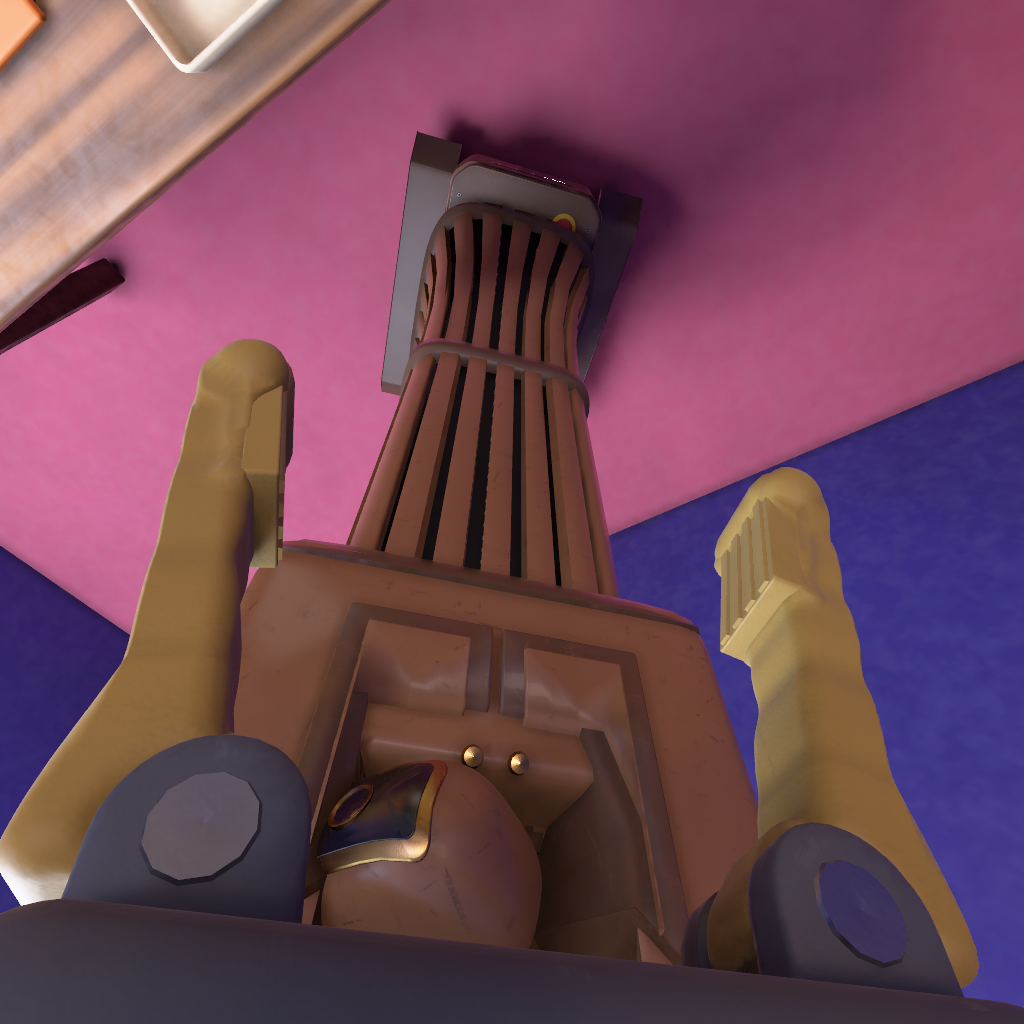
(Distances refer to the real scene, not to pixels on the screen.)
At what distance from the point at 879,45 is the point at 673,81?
379 millimetres

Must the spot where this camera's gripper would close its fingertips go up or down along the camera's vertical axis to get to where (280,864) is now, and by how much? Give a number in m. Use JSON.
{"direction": "down", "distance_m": 0.042}

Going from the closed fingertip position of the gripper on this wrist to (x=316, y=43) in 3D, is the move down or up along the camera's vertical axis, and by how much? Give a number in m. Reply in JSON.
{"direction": "up", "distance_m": 0.413}

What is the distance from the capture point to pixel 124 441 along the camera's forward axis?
165.7 cm

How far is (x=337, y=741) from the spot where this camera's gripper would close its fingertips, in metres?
0.224

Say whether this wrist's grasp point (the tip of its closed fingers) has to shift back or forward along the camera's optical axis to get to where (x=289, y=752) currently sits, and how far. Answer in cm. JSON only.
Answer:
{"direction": "forward", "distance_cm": 15.8}

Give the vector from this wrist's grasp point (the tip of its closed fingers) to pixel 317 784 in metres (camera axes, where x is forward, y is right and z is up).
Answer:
(0.144, -0.095, -0.141)

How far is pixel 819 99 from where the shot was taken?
3.801ft

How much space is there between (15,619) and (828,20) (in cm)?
258.5

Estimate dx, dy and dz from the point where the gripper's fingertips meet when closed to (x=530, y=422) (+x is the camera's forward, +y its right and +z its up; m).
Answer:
(0.539, 0.018, 0.090)

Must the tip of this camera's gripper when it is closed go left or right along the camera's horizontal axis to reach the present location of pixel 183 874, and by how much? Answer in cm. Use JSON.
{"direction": "left", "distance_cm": 2.9}

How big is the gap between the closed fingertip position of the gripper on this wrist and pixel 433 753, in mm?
232

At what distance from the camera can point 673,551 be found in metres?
1.641

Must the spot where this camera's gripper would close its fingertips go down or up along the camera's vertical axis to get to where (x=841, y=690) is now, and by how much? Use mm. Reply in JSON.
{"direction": "down", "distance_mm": 39}

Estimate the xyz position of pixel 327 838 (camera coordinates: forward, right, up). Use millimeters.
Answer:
(258, -81, -142)

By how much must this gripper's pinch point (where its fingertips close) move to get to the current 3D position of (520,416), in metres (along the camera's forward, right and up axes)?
(0.594, 0.008, 0.106)

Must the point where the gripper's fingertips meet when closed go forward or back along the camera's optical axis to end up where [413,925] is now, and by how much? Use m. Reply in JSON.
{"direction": "forward", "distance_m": 0.106}

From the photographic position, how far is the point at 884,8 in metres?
1.075

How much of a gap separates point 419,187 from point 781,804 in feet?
4.193

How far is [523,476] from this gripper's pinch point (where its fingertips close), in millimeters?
454
